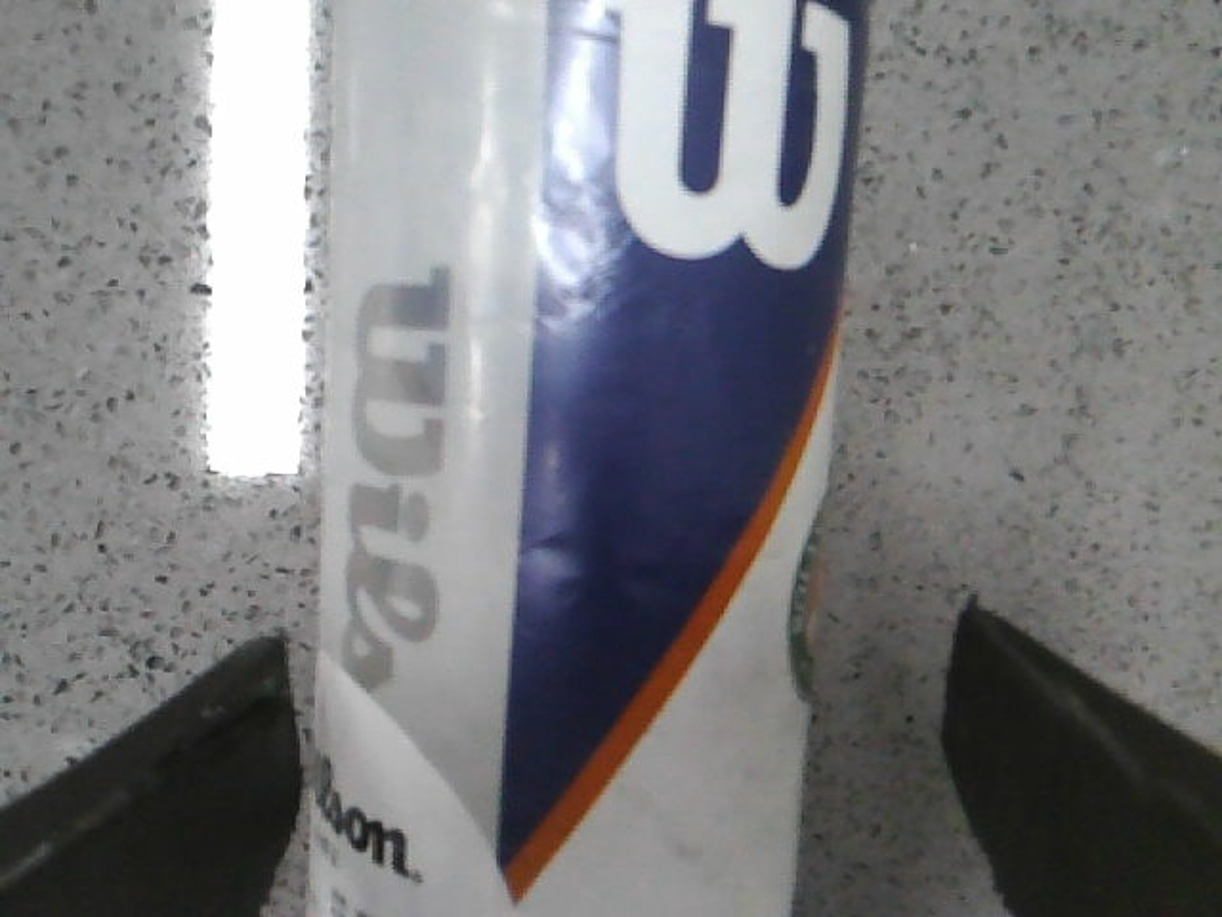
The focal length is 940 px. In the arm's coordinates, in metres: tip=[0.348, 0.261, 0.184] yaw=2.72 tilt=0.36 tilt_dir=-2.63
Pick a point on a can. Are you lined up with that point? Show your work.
Can: at (592, 191)
Where the gripper would land: (629, 694)
Error right in the image ~ -0.008 m
Error up in the image ~ 0.055 m
Image right, in the arm's axes = (cos(yaw), sin(yaw)) = (cos(2.72), sin(2.72)) = (-0.912, 0.409)
Image up, in the arm's axes = (-sin(yaw), cos(yaw)) = (-0.409, -0.912)
Move = error right * image right + error up * image up = -0.008 * (-0.912, 0.409) + 0.055 * (-0.409, -0.912) = (-0.015, -0.053) m
Goal = tip + move = (0.348, 0.261) + (-0.015, -0.053) = (0.333, 0.208) m
Length of the move = sqrt((-0.015)**2 + (-0.053)**2) = 0.055 m
Lined up (within 0.02 m)? 0.055 >= 0.02, so no
